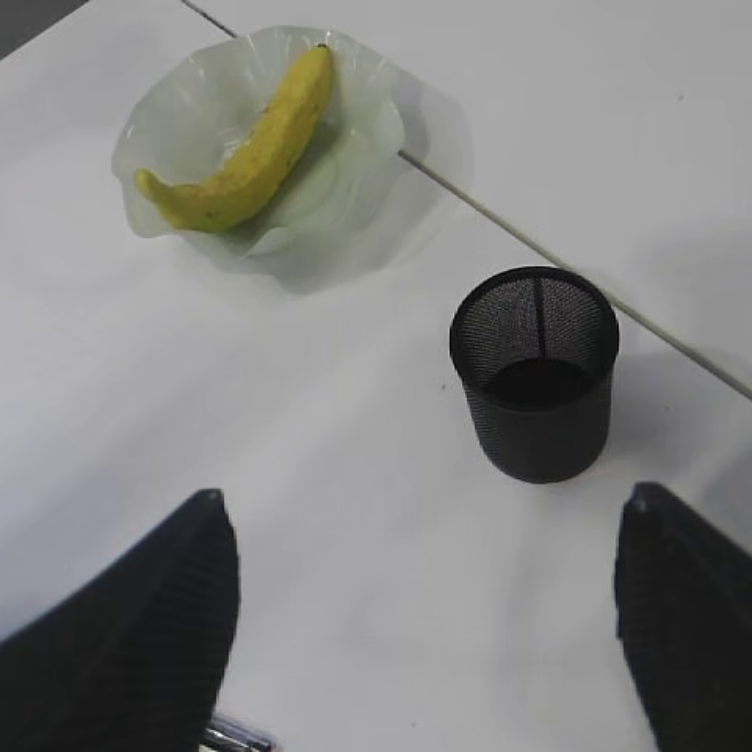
Question: Check whether the pen holder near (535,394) lies right of the TCP.
A) No B) Yes
Answer: B)

Question: How far forward, along the gripper's axis, is the pen holder from the tips of the jaws?
A) 5.2 inches B) 12.3 inches C) 8.0 inches
Answer: B)

